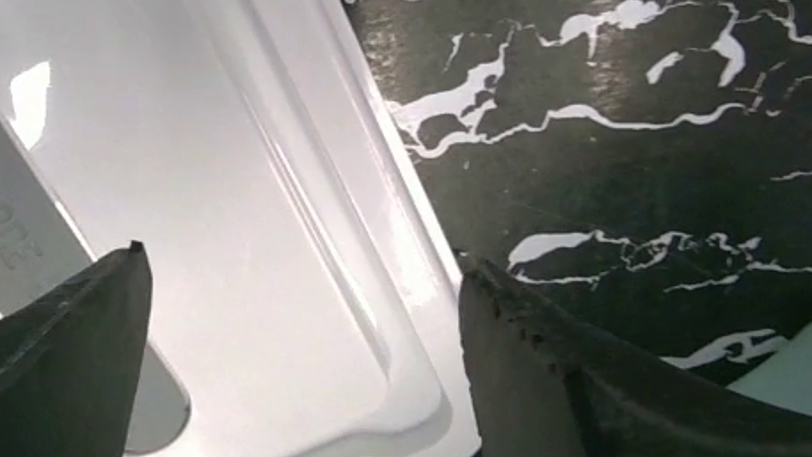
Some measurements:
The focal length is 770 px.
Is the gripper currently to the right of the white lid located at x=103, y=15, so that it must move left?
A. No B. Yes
B.
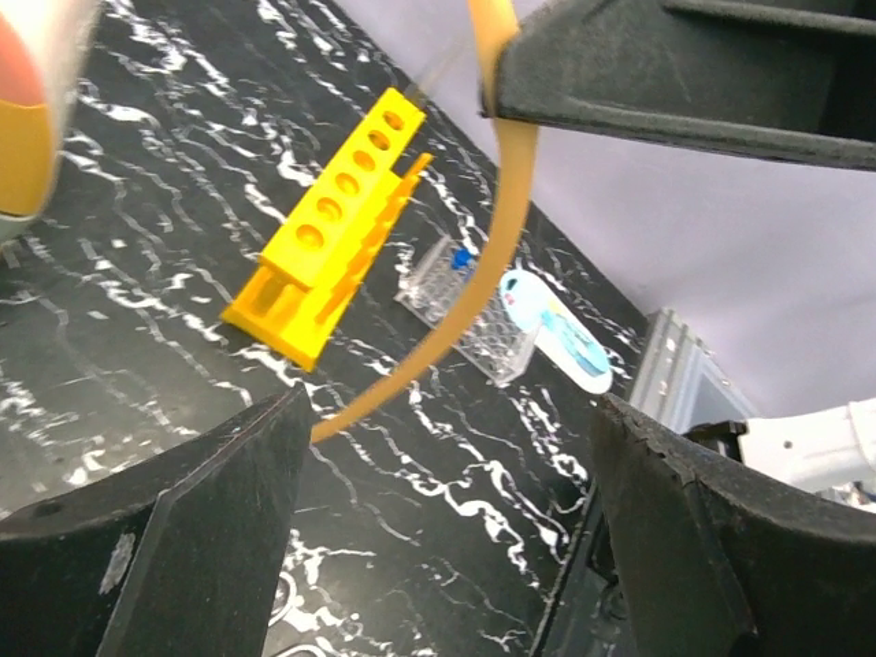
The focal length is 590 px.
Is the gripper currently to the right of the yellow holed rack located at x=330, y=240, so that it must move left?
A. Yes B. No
A.
